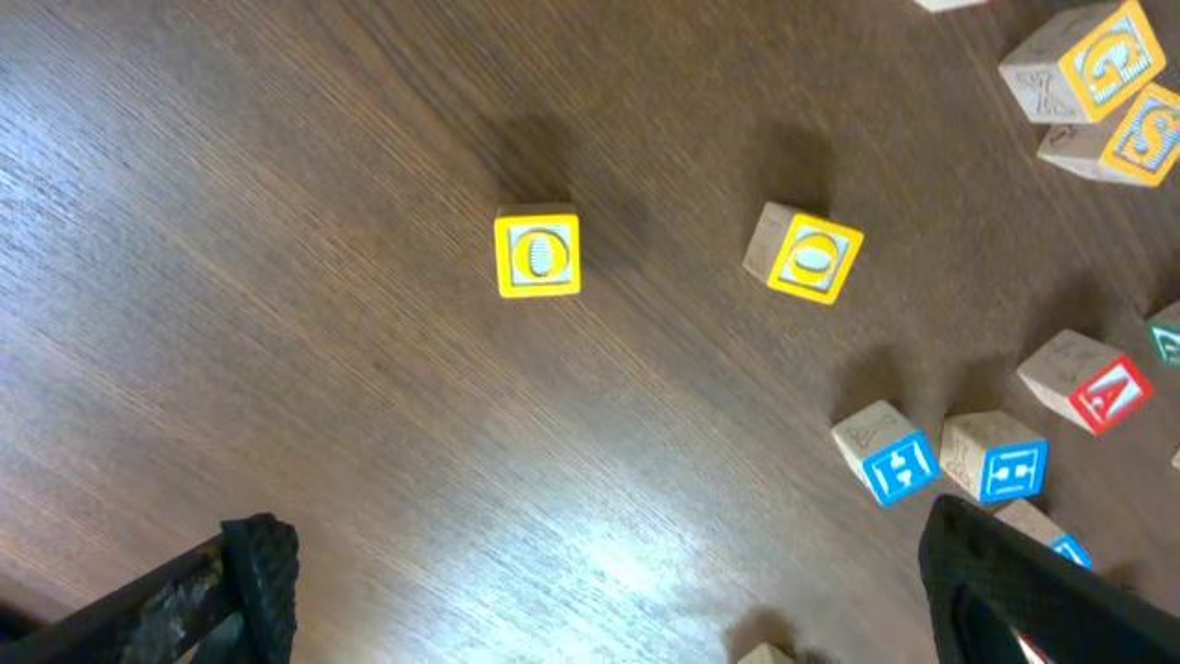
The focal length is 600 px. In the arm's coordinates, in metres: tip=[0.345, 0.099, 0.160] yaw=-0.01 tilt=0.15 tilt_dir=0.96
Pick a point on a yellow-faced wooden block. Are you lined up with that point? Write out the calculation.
Yellow-faced wooden block: pixel (539, 248)
Spot straight below the gripper: (557, 300)
Offset right in the picture: about -0.006 m
Offset up in the picture: about 0.021 m
Picture right, in the arm's axes = (cos(yaw), sin(yaw)) = (cos(-0.01), sin(-0.01)) = (1.000, -0.010)
Picture up, in the arm's axes = (-sin(yaw), cos(yaw)) = (0.010, 1.000)
Move = offset right * picture right + offset up * picture up = -0.006 * (1.000, -0.010) + 0.021 * (0.010, 1.000) = (-0.006, 0.021) m
New position = tip + move = (0.345, 0.099) + (-0.006, 0.021) = (0.339, 0.120) m
Distance to move = sqrt((-0.006)^2 + 0.021^2) = 0.022 m
Lined up (within 0.02 m)? 0.022 >= 0.02, so no
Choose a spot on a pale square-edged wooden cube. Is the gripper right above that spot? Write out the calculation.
Pale square-edged wooden cube: pixel (1079, 375)
Spot straight below the gripper: (557, 300)
Offset right in the picture: about 0.233 m
Offset up in the picture: about -0.039 m
Picture right, in the arm's axes = (cos(yaw), sin(yaw)) = (cos(-0.01), sin(-0.01)) = (1.000, -0.010)
Picture up, in the arm's axes = (-sin(yaw), cos(yaw)) = (0.010, 1.000)
Move = offset right * picture right + offset up * picture up = 0.233 * (1.000, -0.010) + (-0.039) * (0.010, 1.000) = (0.233, -0.041) m
New position = tip + move = (0.345, 0.099) + (0.233, -0.041) = (0.578, 0.058) m
Distance to move = sqrt(0.233^2 + (-0.041)^2) = 0.237 m
Lined up (within 0.02 m)? 0.237 >= 0.02, so no
